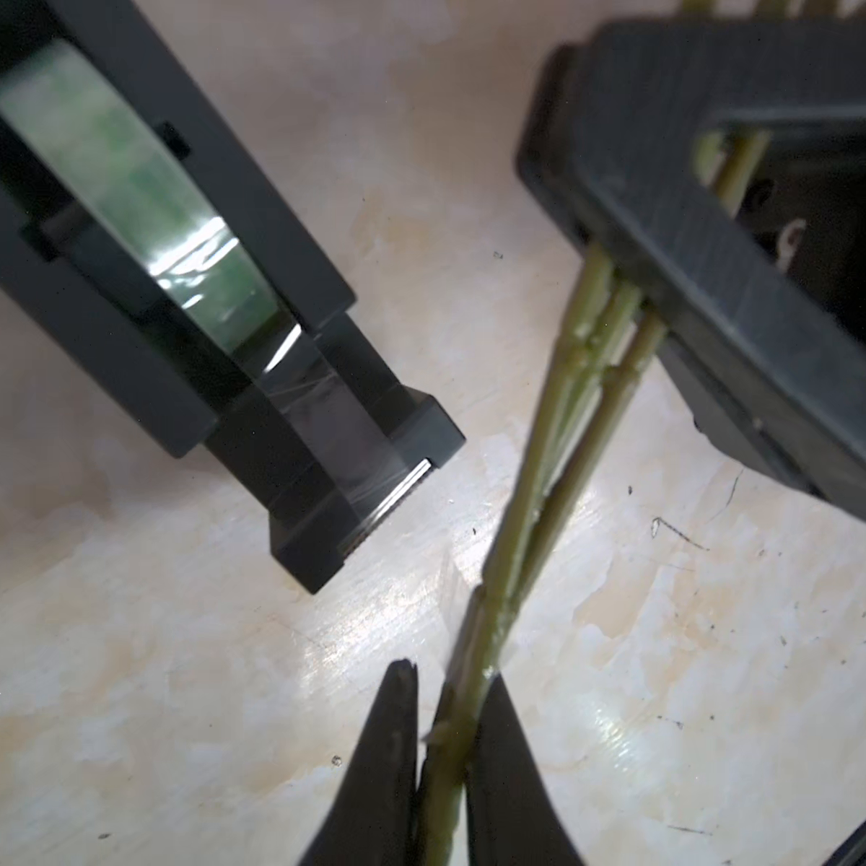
[request] In standard image pixel coordinates, would the check x(the tape @ (125, 171)) < x(the green stems @ (526, 499)) pass?
[reply] Yes
[request] Measured horizontally, which side edge of the photo is a shorter distance from the tape @ (125, 171): right or left?
[reply] Left
[request] Taking the top-left corner as the origin, which would have the maximum y pixel coordinate, the green stems @ (526, 499) or the tape @ (125, 171)?
[reply] The green stems
